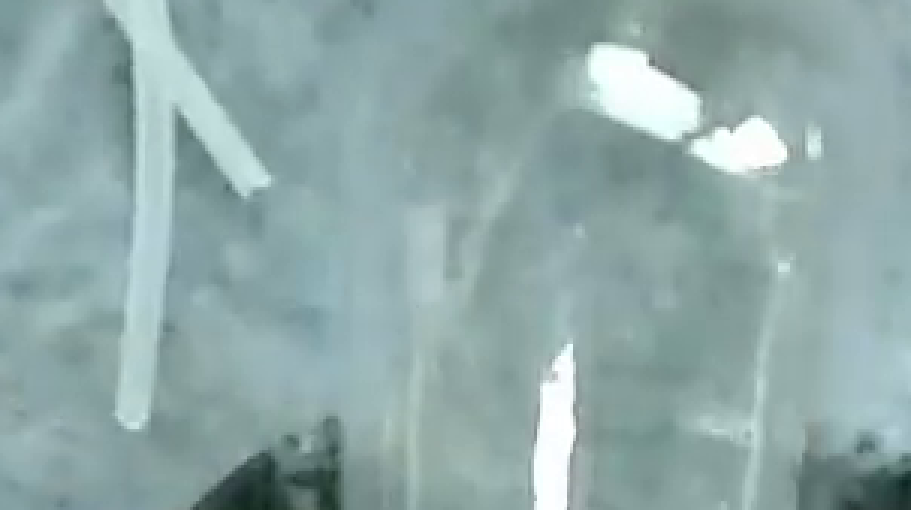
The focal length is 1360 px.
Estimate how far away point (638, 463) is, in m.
0.120
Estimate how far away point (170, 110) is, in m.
0.122
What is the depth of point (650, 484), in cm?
12.0
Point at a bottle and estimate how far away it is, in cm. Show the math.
Location: (607, 128)
Opposite edges: (355, 303), (838, 318)
Span in the image = √((838 − 355)² + (318 − 303)²) = 483 px
Physical span ≈ 4.3 cm
Distance = focal length × physical span ÷ span in the image = 1360 × 4.3 ÷ 483 = 12.1 cm
